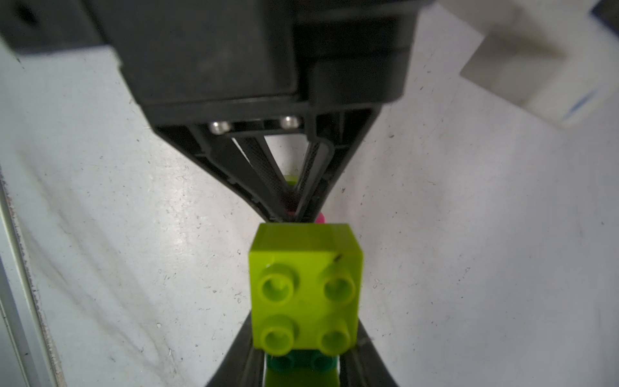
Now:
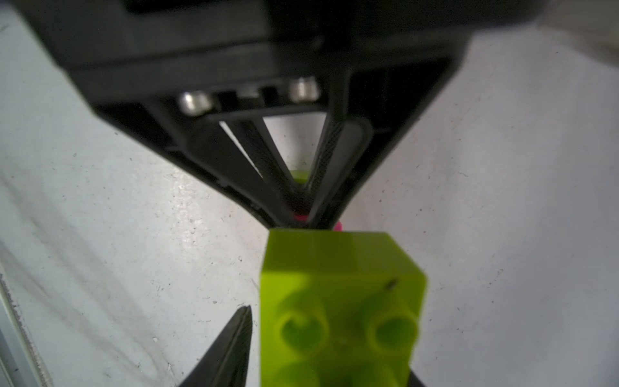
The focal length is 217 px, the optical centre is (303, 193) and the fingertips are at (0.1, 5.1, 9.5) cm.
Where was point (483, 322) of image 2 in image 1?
[454, 316]
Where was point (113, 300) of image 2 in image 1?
[123, 287]
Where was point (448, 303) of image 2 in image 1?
[423, 298]
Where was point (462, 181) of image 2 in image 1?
[431, 189]
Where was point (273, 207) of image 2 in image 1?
[268, 201]
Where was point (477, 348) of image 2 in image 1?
[451, 341]
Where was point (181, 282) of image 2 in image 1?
[185, 272]
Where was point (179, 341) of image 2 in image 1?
[180, 328]
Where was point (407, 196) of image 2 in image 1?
[385, 200]
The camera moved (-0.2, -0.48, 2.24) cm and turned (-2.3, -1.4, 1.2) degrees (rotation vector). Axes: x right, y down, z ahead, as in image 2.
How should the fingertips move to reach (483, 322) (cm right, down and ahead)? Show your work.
Same point in image 1: (454, 316)
Lens distortion: small
Corrected for the turn = (454, 316) rotated by (2.3, 1.4, -1.2) degrees = (461, 304)
Shift in x = 461 - 483 = -22 px
Pixels from centre = 461 - 303 = 158 px
Depth = (focal length × move right - pixels from centre × move ahead) / shift = (217 × (-0.2) - 158 × 2.24) / (-22) = (-43.4 - 353.92) / (-22) = -397.32 / (-22) = 18.1 cm
Right of the camera ≈ 15.1 cm
Down from the camera ≈ 10.1 cm
Offset = (right, down, depth) - fingertips = (15.1, 10.1, 18.1) - (0.1, 5.1, 9.5) = (15.0, 5.0, 8.6) cm
Between the fingers? no
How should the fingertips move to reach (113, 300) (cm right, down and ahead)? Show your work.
Same point in image 1: (123, 287)
Lens distortion: small
Corrected for the turn = (123, 287) rotated by (2.3, 1.4, -1.2) degrees = (136, 279)
Shift in x = 136 - 113 = 23 px
Pixels from centre = 136 - 303 = -167 px
Depth = (focal length × move right - pixels from centre × move ahead) / shift = (217 × (-0.2) - (-167) × 2.24) / 23 = (-43.4 - (-374.08)) / 23 = 330.68 / 23 = 14.4 cm
Right of the camera ≈ -12.6 cm
Down from the camera ≈ 6.7 cm
Offset = (right, down, depth) - fingertips = (-12.6, 6.7, 14.4) - (0.1, 5.1, 9.5) = (-12.7, 1.6, 4.9) cm
Between the fingers? no
